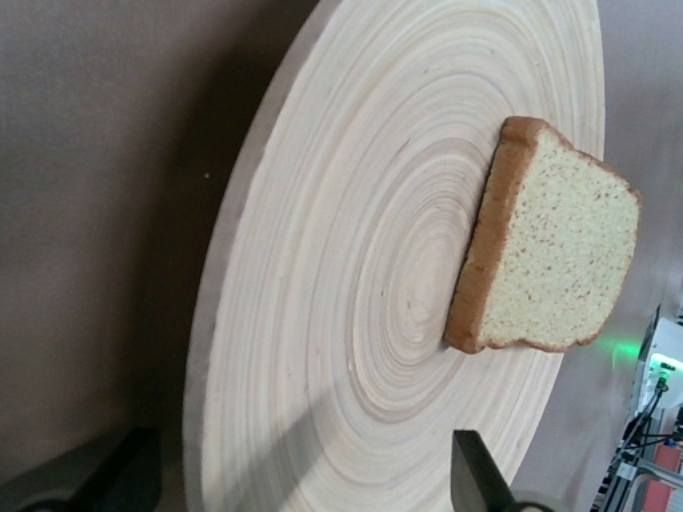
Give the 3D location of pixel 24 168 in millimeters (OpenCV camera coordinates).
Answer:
(-66, -18, 106)

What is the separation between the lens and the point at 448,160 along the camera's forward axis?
224 mm

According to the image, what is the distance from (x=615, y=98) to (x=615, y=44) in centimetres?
5.3

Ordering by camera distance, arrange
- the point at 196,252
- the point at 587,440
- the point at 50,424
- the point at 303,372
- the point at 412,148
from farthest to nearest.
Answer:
the point at 587,440 → the point at 412,148 → the point at 303,372 → the point at 196,252 → the point at 50,424

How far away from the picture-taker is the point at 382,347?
0.711 ft

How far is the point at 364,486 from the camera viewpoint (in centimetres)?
21.4

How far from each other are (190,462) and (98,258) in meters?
0.052

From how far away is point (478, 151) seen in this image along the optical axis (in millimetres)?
241

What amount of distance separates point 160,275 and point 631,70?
0.542 m

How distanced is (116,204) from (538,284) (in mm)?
217

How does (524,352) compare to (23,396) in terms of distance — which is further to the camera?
(524,352)

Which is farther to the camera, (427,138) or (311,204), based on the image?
(427,138)

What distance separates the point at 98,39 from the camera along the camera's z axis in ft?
0.366

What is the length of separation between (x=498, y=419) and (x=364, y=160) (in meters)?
0.203

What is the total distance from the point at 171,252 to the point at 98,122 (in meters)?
0.038

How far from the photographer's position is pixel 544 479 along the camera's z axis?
0.578 m

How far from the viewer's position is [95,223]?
0.393ft

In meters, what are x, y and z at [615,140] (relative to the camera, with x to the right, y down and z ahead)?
(0.277, -0.117, 0.517)

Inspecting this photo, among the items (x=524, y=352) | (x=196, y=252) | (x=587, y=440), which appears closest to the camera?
(x=196, y=252)

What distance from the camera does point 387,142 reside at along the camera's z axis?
17.8 cm

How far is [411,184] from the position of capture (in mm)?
204

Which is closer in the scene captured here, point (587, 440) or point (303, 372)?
point (303, 372)

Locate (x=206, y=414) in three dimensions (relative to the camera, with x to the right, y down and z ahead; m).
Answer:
(-0.029, 0.033, 0.110)
